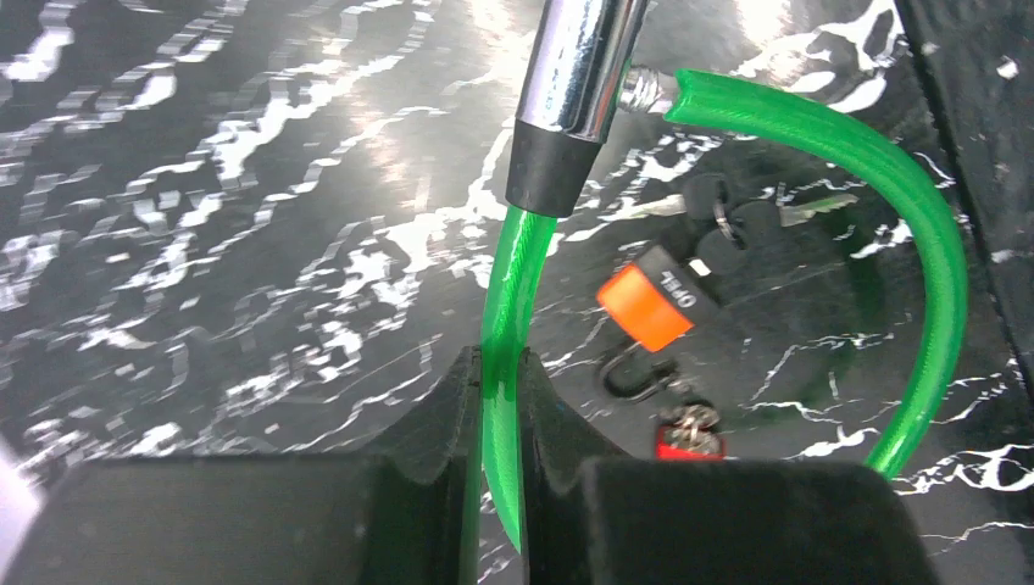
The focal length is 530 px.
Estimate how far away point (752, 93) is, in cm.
12.2
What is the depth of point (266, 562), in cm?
3.0
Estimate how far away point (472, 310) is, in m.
0.249
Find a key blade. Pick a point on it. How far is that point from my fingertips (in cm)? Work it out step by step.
Where the fingertips would meet: at (498, 360), depth ~ 14.9 cm
Key blade: at (795, 213), depth ~ 21.5 cm
Ahead = object depth - fingertip depth = 21.5 - 14.9 = 6.6 cm
Right of the fingertips ~ 12.1 cm
Down from the fingertips ~ -5.2 cm
Distance = sqrt(ahead**2 + right**2 + down**2) = sqrt(6.6**2 + 12.1**2 + (-5.2)**2) = 14.7 cm
